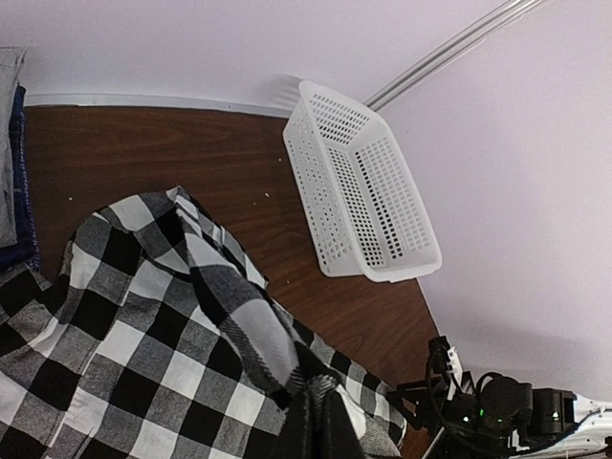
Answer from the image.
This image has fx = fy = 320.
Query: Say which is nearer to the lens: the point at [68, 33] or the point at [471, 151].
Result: The point at [68, 33]
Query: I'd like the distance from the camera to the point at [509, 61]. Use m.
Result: 0.524 metres
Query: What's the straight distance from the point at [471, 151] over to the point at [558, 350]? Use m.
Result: 0.482 metres
